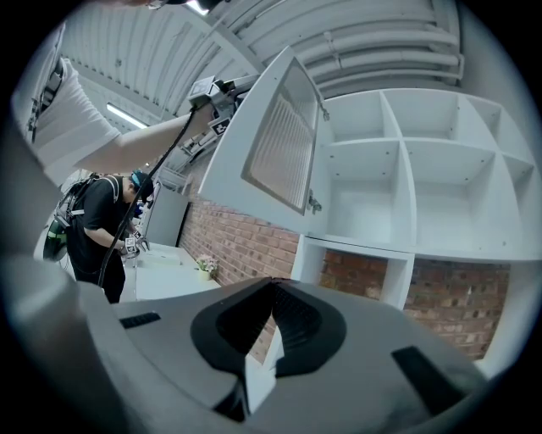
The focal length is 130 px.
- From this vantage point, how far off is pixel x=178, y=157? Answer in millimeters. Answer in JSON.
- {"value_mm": 2839}
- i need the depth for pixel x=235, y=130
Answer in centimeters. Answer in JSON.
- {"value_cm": 16.6}
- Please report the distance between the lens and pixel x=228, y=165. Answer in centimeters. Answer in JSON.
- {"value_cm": 16.5}
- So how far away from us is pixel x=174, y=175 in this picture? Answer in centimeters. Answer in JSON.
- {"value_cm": 216.4}
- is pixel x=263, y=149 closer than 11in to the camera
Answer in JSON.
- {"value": true}
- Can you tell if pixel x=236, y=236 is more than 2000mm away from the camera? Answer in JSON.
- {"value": false}
